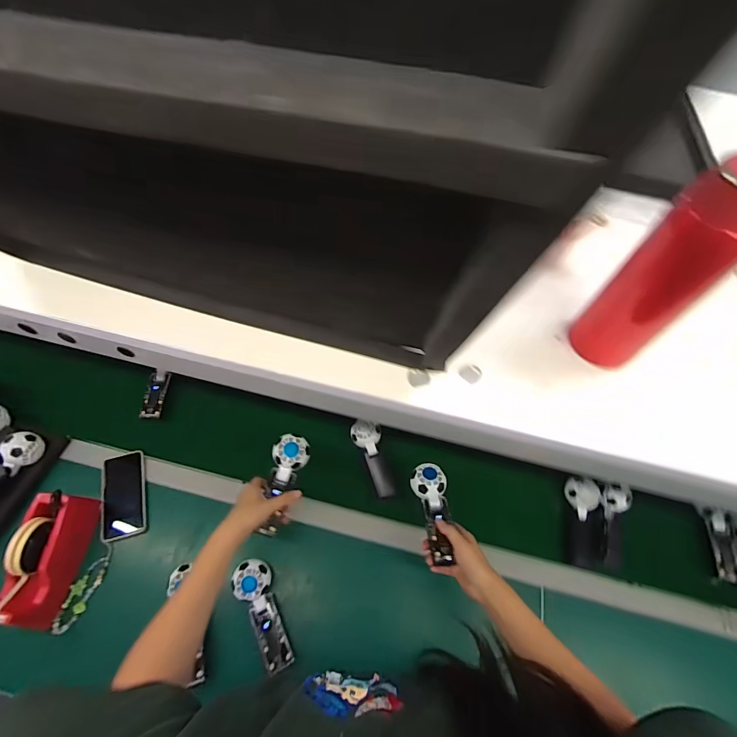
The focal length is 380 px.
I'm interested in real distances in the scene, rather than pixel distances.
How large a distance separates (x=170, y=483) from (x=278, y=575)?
295mm

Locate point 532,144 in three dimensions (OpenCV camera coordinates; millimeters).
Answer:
(32, -43, 74)

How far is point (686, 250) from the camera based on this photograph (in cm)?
27.4

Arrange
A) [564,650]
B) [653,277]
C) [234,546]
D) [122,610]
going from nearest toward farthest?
[653,277] < [564,650] < [234,546] < [122,610]

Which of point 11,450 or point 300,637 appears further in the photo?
point 11,450

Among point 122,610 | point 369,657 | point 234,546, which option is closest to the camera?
point 234,546

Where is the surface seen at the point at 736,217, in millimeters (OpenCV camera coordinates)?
(236, -97, 247)

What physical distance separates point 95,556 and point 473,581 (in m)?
0.700

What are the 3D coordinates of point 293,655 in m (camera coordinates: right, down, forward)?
(-0.125, 0.475, 0.635)

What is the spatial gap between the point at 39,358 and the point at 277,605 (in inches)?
26.09

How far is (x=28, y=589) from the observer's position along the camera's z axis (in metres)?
0.628

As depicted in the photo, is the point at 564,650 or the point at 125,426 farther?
the point at 125,426

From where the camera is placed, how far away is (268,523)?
641mm

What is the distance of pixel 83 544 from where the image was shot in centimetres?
70.9

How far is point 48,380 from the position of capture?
77.3 centimetres

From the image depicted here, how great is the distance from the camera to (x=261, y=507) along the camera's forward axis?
2.016 ft

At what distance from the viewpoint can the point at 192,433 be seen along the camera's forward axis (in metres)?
0.934

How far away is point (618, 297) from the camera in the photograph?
330 mm

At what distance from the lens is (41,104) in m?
0.093

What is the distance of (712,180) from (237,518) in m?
0.637

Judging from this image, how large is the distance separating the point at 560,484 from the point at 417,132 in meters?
0.894

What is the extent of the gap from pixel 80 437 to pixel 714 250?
104.5 cm
